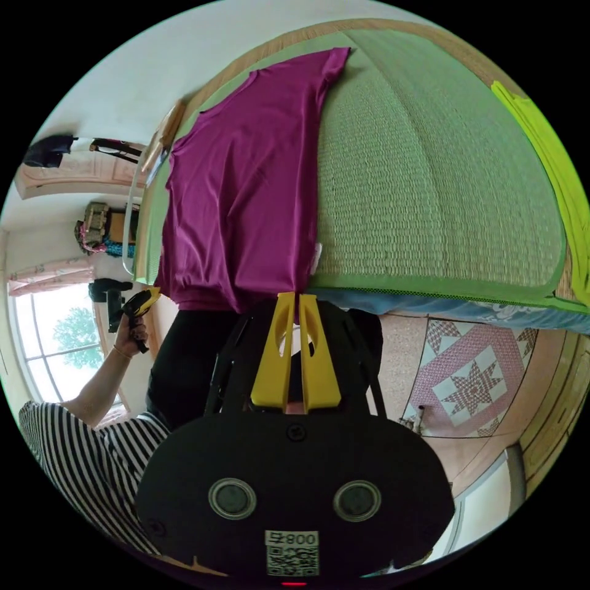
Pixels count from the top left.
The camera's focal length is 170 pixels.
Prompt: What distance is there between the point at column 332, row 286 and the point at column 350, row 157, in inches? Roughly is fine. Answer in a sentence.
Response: My estimate is 8 inches.

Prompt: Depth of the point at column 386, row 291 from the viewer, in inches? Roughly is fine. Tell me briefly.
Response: 8 inches from the camera.

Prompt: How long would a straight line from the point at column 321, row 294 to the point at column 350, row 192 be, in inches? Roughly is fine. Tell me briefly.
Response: approx 6 inches

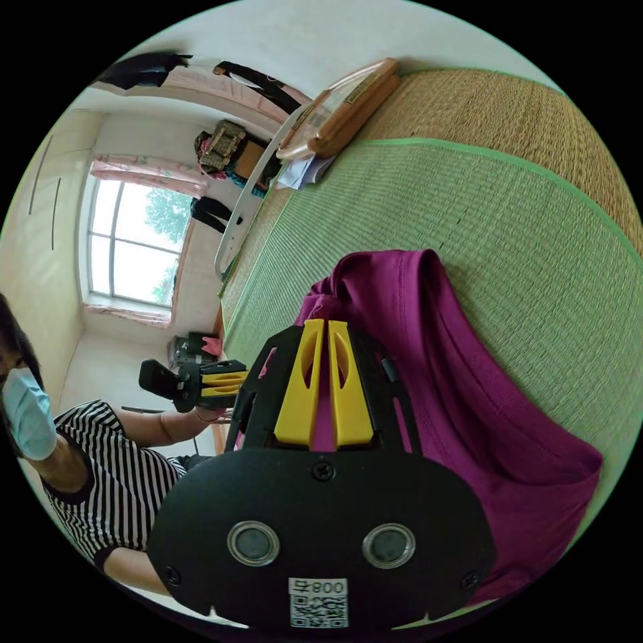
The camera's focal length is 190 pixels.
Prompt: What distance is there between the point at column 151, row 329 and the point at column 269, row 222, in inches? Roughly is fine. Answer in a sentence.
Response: My estimate is 189 inches.

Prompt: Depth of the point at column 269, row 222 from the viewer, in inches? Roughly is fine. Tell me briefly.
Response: 28 inches from the camera.

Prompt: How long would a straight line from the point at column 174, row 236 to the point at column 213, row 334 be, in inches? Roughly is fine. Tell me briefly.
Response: approx 100 inches

